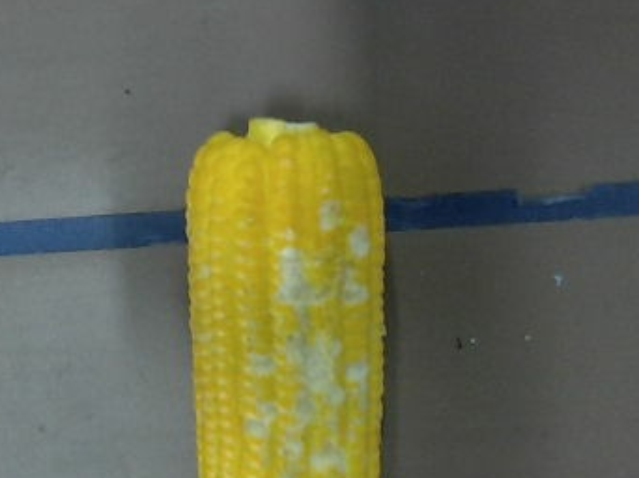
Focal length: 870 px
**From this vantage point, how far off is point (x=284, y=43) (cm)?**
I'd estimate 24.5 cm.

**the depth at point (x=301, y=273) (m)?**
The camera is 0.206 m from point (x=301, y=273).

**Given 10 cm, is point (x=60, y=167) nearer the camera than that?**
nope

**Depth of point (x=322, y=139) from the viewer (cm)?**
It's about 21.1 cm away.

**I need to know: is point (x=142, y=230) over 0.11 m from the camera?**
yep

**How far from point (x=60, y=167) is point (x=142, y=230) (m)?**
Somewhere around 0.030 m.

